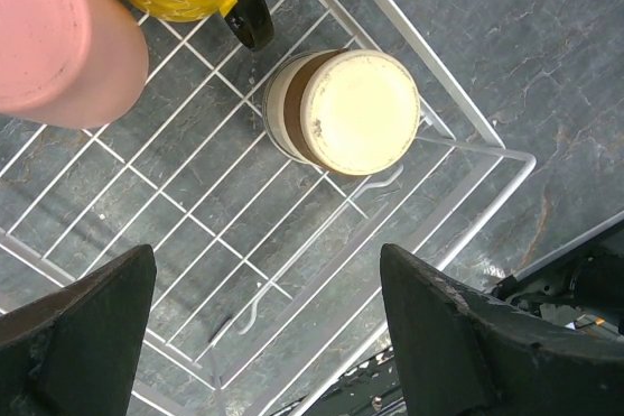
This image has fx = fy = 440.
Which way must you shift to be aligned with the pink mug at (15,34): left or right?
Left.
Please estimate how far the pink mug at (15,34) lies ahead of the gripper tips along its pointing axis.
About 5.3 centimetres, forward only.
